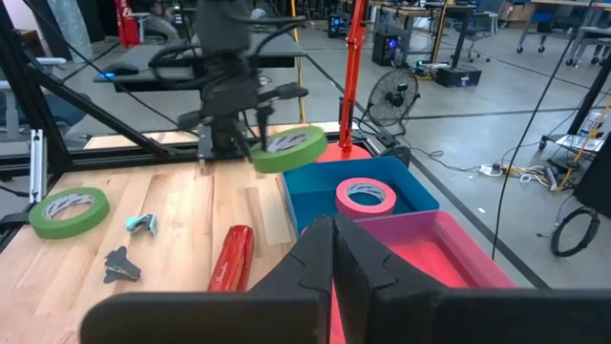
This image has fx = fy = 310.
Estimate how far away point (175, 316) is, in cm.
3.5
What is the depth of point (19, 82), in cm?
57.5
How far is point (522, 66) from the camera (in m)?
5.051
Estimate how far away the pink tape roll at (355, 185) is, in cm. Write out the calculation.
Real size ≈ 11.7 cm
Opposite edges: (336, 198), (395, 198)
Size in the image = 395 − 336 = 59 px
Depth = focal length × real size / size in the image = 310 × 11.7 / 59 = 61.5 cm
